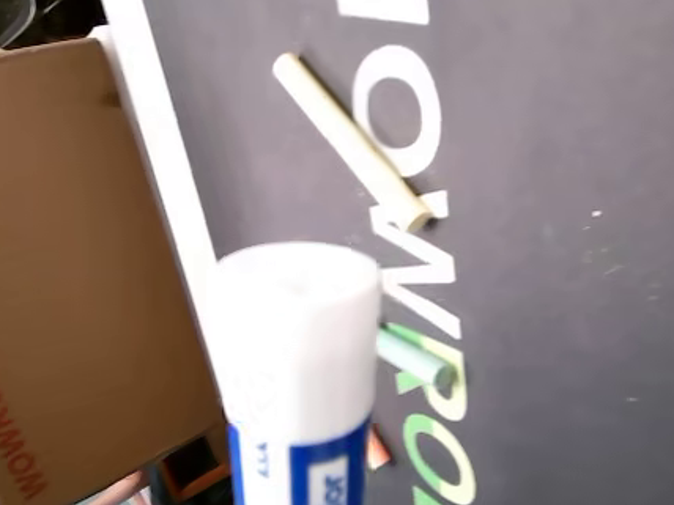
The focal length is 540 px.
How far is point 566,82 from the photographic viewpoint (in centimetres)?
12.5

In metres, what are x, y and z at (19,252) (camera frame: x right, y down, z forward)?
(-0.266, 0.000, 0.455)

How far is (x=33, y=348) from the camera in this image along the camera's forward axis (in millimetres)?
474

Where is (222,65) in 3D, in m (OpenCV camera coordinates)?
(-0.052, -0.085, 0.257)

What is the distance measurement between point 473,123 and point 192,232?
265 millimetres

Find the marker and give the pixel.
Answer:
[295,439]

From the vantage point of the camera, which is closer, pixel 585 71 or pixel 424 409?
pixel 585 71

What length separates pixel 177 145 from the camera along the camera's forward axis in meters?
0.34

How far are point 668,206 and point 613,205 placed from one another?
0.038 ft

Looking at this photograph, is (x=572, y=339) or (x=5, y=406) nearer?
(x=572, y=339)

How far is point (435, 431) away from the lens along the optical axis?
0.21m

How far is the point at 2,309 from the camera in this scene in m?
0.46

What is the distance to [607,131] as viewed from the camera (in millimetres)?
121

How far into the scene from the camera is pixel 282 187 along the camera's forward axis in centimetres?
24.9

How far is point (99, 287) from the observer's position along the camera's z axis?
1.637 feet

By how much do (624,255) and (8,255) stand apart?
46.8 cm

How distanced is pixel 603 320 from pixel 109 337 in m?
0.47

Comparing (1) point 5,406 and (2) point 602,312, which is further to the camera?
(1) point 5,406
